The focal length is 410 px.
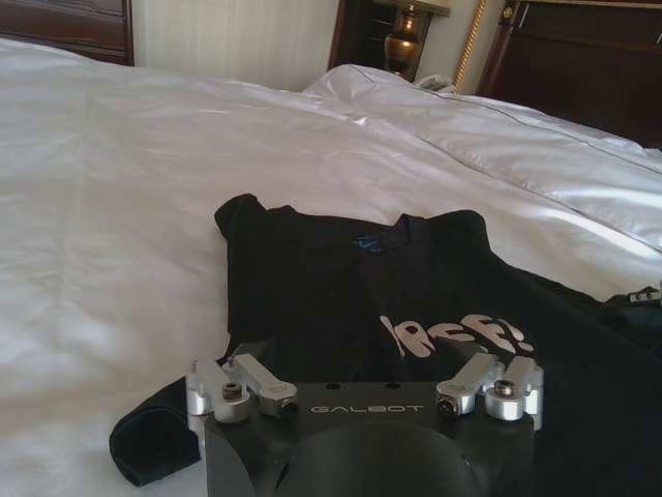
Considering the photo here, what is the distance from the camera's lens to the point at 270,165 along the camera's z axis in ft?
2.11

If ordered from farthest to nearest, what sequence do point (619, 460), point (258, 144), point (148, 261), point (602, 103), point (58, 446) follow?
point (602, 103)
point (258, 144)
point (148, 261)
point (619, 460)
point (58, 446)

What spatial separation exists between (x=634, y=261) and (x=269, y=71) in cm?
319.5

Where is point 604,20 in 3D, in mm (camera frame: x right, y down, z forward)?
(1060, -919, 1583)

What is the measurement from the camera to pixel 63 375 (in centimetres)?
23.9

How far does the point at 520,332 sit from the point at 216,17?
326.1 cm

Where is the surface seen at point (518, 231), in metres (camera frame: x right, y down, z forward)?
(0.288, -0.037, 0.632)

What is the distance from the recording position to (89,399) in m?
0.23

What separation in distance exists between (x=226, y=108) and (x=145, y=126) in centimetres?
26.2

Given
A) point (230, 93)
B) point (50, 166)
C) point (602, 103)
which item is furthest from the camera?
point (602, 103)

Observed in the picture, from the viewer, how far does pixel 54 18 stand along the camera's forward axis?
2.17 m

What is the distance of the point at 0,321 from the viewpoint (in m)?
0.26

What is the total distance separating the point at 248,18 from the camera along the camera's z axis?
301.5cm

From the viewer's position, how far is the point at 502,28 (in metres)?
1.94

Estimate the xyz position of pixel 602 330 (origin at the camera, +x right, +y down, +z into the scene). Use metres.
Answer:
(0.245, 0.069, 0.370)

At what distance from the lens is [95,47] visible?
230.6 cm

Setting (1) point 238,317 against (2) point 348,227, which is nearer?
(1) point 238,317

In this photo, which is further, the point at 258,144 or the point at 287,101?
the point at 287,101

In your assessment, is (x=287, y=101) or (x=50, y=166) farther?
(x=287, y=101)

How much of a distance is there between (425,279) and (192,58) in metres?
3.13

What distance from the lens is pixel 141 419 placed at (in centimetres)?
20.2

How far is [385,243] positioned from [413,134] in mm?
672

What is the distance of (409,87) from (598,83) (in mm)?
917
